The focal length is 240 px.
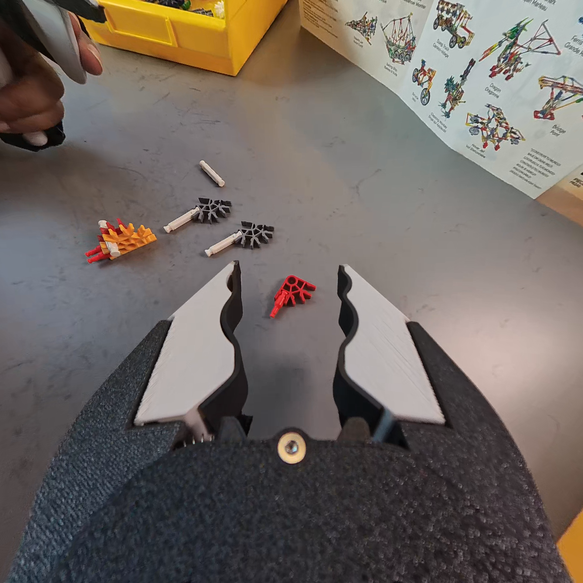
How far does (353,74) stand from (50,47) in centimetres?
29.3

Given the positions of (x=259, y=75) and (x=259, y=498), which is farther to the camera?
(x=259, y=75)

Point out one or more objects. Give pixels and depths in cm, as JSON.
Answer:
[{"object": "folded instruction sheet", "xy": [473, 79], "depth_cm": 21.6}, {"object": "loose white rod", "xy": [212, 172], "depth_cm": 22.6}, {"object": "grey table", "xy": [347, 195], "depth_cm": 22.9}, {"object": "small red connector", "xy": [293, 293], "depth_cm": 18.4}, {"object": "yellow bin", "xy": [176, 31], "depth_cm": 25.0}]

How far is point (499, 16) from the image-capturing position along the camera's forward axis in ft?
0.611

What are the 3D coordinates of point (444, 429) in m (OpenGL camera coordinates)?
(0.037, -0.034, -0.059)

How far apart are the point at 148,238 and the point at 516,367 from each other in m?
0.293

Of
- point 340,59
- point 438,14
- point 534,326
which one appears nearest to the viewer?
point 534,326

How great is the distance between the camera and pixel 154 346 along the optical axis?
3.18 inches

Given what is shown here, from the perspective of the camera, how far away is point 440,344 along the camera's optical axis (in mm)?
180

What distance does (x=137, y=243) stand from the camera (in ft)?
0.634

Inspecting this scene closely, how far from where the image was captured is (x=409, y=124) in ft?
0.884

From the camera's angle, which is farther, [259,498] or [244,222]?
[244,222]

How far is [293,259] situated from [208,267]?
68mm

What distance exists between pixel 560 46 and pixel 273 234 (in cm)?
24.0

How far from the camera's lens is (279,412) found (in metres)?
0.159

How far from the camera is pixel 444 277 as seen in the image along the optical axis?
0.657 feet

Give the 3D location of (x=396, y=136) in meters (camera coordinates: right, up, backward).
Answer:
(0.112, 0.166, -0.262)

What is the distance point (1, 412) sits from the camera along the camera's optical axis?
153 millimetres
